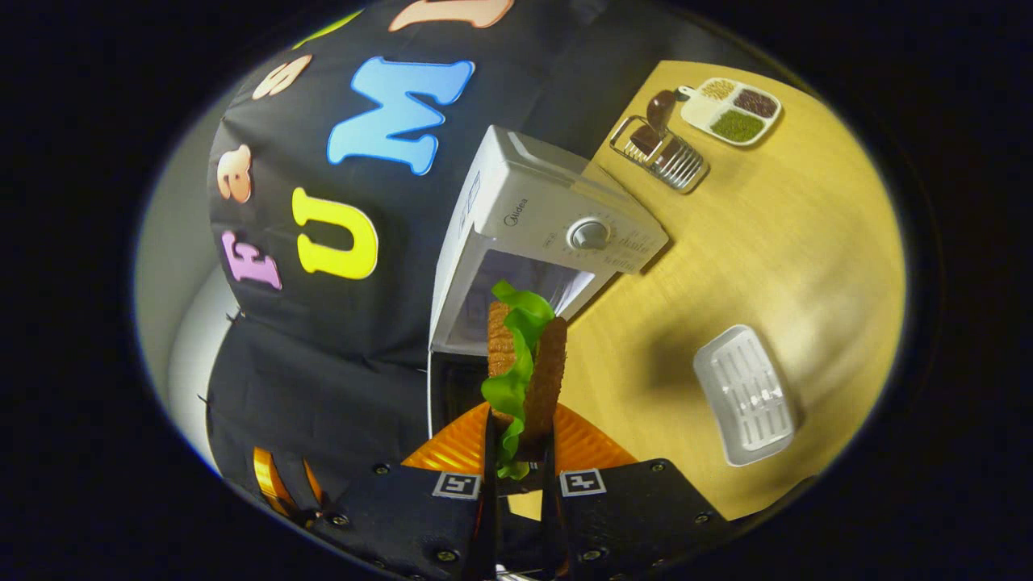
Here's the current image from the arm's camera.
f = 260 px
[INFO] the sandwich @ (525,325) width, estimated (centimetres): 3
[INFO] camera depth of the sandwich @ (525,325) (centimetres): 12
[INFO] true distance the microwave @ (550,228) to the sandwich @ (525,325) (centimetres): 15
